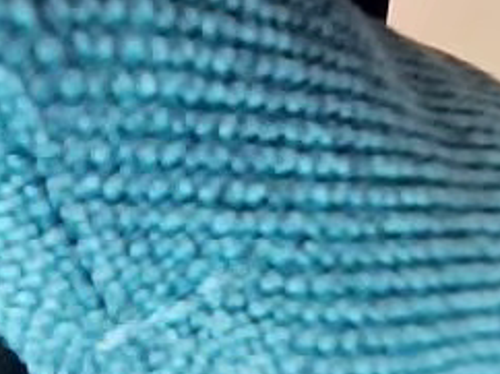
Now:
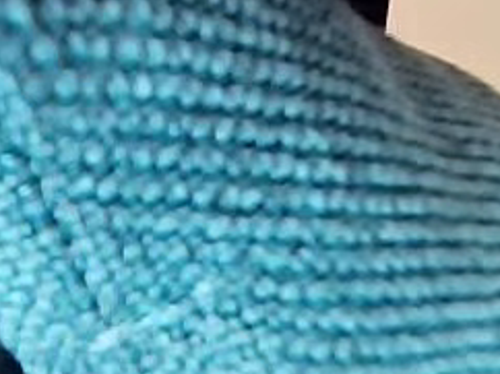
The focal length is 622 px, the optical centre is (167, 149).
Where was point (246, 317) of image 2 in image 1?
moved
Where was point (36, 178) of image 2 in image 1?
moved
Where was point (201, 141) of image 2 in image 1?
moved
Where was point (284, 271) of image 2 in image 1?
moved
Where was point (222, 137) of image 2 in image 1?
moved
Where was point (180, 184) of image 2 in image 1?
moved
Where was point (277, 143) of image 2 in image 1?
moved
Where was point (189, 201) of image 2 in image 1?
moved
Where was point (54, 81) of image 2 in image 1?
moved
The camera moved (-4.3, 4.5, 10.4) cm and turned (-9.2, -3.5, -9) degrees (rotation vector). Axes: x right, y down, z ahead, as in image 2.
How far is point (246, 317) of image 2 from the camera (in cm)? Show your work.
Same point in image 1: it moved, so can't triangulate
Depth: about 5.5 cm
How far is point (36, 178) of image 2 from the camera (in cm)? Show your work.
Same point in image 1: it moved, so can't triangulate
Depth: about 5.1 cm
